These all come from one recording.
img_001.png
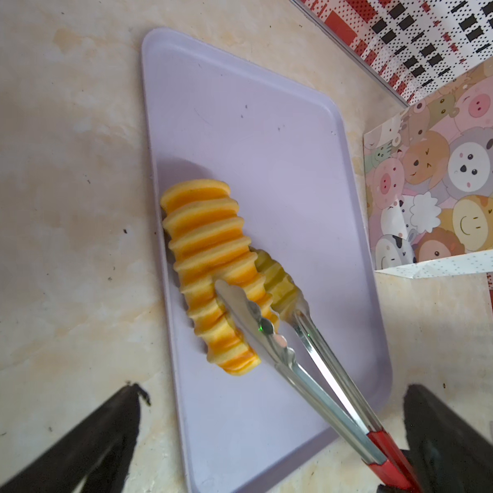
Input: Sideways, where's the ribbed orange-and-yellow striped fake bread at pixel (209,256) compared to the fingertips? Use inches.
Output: left by 1.7
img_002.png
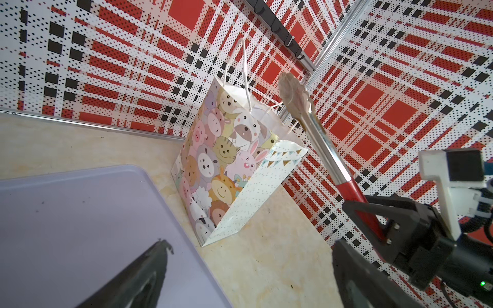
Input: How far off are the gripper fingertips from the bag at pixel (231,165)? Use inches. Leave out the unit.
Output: 8.8
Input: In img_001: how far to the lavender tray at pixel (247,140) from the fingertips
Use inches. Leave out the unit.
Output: 10.0
